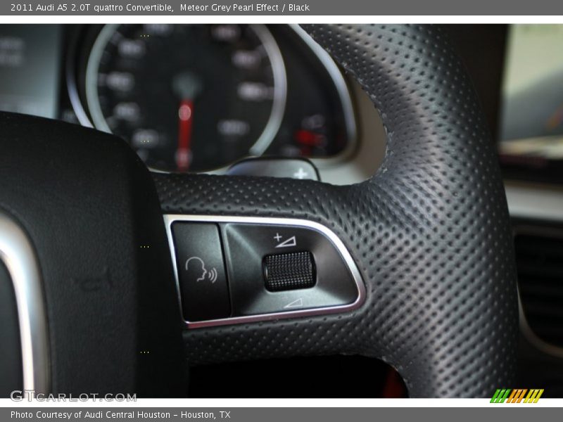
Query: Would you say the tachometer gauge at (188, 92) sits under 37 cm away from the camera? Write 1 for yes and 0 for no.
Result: 0
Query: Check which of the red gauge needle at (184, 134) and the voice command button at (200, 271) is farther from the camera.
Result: the red gauge needle
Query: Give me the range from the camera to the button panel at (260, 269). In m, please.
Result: roughly 0.334 m
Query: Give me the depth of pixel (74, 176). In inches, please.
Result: roughly 12.1 in
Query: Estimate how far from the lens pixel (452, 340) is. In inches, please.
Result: roughly 12.7 in
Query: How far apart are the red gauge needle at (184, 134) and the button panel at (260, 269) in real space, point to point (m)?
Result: roughly 0.373 m
